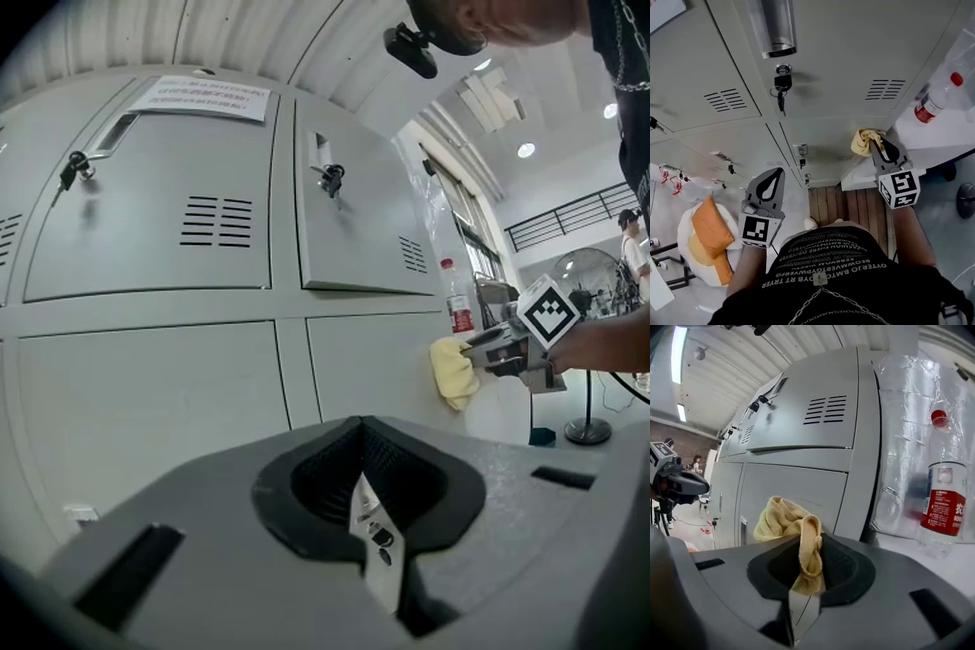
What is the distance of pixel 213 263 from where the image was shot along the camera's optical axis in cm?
16.6

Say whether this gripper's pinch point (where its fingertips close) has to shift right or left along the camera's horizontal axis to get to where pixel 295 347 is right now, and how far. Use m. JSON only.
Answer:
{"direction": "left", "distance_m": 0.055}

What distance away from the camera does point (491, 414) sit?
0.278m

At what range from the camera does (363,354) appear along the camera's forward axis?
220 millimetres

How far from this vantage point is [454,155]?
2742mm

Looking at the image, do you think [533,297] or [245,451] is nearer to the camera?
[245,451]

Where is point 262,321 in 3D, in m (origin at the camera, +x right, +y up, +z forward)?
(-0.058, 0.003, 0.178)

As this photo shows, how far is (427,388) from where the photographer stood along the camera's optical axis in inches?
10.34

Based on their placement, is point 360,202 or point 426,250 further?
point 426,250

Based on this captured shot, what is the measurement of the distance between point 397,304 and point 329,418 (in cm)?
17.7

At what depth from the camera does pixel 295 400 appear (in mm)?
176

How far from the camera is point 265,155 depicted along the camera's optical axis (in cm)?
20.6

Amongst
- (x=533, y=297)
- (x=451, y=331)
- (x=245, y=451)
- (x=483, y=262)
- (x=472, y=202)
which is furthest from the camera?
(x=472, y=202)

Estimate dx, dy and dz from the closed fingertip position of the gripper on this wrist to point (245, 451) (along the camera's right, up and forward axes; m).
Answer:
(-0.059, 0.003, -0.040)

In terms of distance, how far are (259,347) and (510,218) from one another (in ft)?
23.513

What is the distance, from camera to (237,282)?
17.3 cm

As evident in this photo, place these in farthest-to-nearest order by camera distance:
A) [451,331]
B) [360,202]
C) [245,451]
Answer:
[451,331] > [360,202] > [245,451]

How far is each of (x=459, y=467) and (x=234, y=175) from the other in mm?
301

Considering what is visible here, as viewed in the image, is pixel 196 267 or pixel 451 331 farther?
pixel 451 331

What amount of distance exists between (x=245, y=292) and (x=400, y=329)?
20.0 cm

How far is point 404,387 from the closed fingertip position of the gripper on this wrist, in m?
0.159

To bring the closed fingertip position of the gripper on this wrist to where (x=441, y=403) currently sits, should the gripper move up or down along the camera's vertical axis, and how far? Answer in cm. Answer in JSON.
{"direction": "down", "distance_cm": 8.2}

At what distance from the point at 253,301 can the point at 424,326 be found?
252 millimetres

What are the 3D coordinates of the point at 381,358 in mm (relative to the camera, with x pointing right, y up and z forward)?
(70, -43, 231)

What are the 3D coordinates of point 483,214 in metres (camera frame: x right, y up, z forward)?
(4.132, 2.998, 3.608)

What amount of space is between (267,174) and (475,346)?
15.28 inches

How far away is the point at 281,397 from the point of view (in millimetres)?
171
